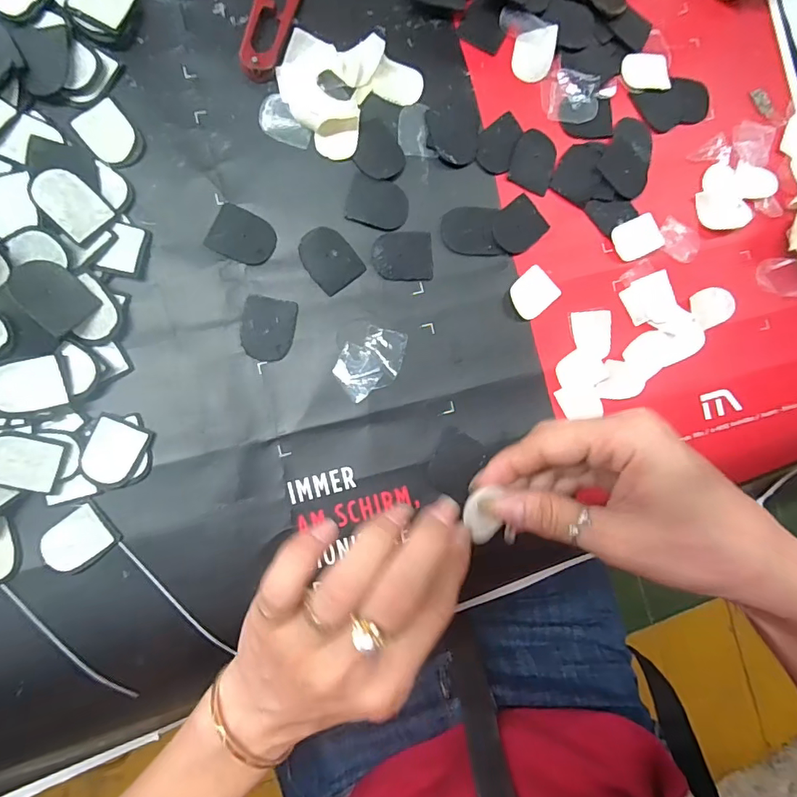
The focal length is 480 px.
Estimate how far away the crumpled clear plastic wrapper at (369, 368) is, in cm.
27.0
